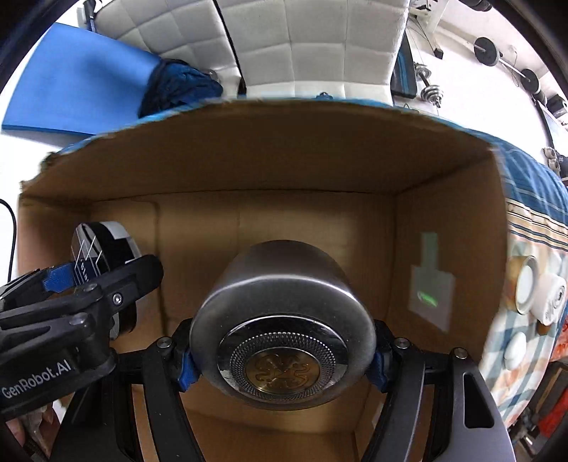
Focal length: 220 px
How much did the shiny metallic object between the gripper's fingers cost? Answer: Can't tell from the photo.
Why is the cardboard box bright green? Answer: It's not green; it's brown.
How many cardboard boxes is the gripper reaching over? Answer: There is one cardboard box beneath the gripper.
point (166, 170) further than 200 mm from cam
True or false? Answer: false
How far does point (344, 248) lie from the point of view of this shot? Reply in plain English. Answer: The depth is 151 mm.
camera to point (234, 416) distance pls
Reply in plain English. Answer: Estimated at 168 mm.
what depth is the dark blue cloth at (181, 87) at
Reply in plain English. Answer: 436 mm, roughly.
